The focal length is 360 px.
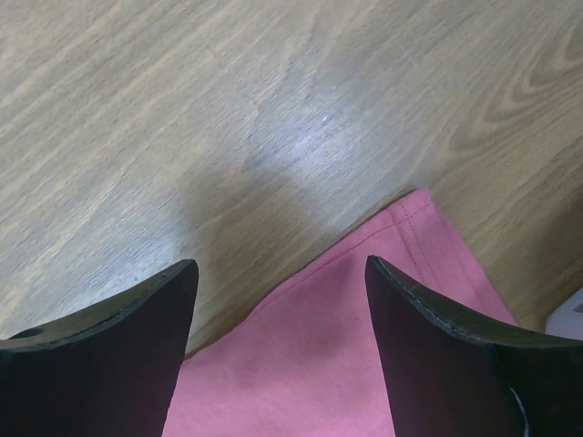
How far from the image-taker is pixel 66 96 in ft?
0.52

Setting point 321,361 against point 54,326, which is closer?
point 54,326

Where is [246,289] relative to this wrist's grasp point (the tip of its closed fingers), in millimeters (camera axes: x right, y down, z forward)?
(-17, 13, 21)

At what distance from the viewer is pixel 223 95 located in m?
0.16

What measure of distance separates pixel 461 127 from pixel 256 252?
0.379 ft

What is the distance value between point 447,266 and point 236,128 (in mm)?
121

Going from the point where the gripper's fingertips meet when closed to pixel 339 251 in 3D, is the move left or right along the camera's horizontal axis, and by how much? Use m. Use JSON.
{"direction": "right", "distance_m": 0.027}

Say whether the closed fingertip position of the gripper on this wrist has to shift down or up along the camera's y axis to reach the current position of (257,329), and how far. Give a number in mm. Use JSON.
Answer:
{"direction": "down", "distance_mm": 32}

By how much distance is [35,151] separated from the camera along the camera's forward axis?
0.16m

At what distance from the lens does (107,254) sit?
0.537 ft

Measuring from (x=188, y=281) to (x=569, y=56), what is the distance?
0.21 m

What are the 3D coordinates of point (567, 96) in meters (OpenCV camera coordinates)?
(0.135, -0.062, 0.176)

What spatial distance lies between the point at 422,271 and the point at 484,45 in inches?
4.44

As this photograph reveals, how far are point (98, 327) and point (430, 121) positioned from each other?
15.9 cm

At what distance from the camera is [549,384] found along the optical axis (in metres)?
0.05

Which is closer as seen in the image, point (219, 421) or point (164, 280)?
point (164, 280)

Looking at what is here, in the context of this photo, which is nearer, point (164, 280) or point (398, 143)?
point (164, 280)

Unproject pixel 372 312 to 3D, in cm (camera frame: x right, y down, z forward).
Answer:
(3.2, 3.7, 14.4)

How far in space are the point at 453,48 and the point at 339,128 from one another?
0.07 m

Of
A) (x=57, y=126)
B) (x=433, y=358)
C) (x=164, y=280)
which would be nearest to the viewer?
(x=433, y=358)

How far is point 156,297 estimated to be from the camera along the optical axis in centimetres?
10.6

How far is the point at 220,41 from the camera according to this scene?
161mm

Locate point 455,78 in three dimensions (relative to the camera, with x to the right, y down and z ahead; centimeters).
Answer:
(7.8, -6.8, 17.1)

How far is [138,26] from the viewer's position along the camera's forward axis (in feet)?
0.52

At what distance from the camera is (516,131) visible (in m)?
0.17

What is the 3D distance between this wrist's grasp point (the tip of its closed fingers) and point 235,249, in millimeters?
30

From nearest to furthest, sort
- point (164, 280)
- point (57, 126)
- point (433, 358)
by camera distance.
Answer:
1. point (433, 358)
2. point (164, 280)
3. point (57, 126)
